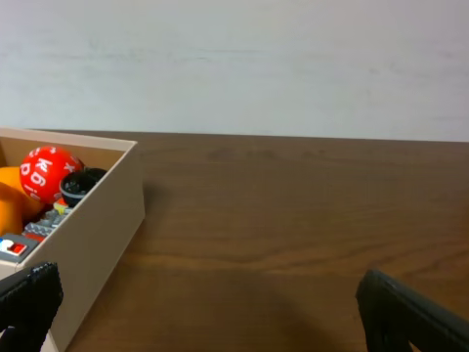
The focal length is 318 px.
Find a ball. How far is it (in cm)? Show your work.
Location: (48, 171)
Endpoints: (27, 194), (63, 150)
Size in the image = √((63 - 27)² + (194 - 150)²) = 57 px
True size ≈ 5.8 cm
Depth = focal length · true size / size in the image = 318 · 5.8 / 57 = 32.4 cm
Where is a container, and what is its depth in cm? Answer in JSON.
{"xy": [107, 230], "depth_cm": 29.6}
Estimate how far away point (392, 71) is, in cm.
55.4
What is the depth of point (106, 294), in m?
0.293
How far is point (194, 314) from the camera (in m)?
0.278
